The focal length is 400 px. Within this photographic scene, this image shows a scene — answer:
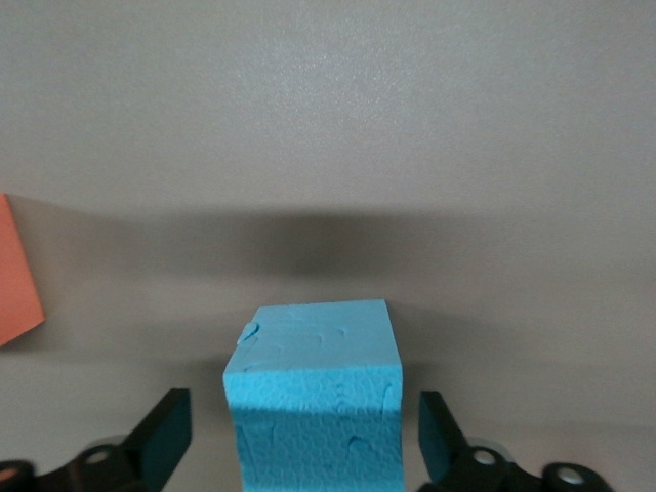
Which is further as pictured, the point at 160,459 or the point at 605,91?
the point at 605,91

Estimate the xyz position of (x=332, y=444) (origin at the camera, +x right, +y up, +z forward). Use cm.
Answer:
(0.0, -6.5, 13.3)

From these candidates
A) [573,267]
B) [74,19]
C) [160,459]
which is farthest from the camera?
[573,267]

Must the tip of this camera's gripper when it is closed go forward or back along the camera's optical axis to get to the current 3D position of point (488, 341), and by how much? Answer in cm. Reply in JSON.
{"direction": "forward", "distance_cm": 2.6}

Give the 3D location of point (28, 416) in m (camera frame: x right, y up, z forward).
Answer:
(-0.157, -0.086, 0.204)

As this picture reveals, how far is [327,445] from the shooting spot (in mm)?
133

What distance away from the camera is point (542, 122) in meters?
0.166

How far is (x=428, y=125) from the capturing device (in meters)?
0.167

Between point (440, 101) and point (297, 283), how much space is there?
0.100 m

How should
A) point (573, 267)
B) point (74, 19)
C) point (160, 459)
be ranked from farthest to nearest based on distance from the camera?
1. point (573, 267)
2. point (74, 19)
3. point (160, 459)

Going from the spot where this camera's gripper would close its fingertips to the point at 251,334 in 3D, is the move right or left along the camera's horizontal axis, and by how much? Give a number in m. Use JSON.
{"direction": "left", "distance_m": 0.021}

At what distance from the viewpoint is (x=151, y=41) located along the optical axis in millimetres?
161

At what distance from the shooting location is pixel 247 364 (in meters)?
0.135

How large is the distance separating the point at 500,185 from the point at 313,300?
9.9cm

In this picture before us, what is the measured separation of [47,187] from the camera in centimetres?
17.6

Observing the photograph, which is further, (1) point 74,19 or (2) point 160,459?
(1) point 74,19

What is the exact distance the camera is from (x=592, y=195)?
0.173m

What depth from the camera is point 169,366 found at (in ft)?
0.643

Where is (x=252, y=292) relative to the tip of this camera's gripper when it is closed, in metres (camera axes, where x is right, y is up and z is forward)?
(-0.026, 0.042, 0.022)

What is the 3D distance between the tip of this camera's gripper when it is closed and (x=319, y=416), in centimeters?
3.5

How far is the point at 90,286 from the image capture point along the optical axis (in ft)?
0.612

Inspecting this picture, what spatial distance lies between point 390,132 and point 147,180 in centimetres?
10.8

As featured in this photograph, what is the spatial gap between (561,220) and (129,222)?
0.194 m

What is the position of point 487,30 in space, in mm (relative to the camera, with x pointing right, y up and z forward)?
(63, 89, 158)

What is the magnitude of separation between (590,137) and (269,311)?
159mm

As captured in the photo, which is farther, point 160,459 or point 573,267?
point 573,267

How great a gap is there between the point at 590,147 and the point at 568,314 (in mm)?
76
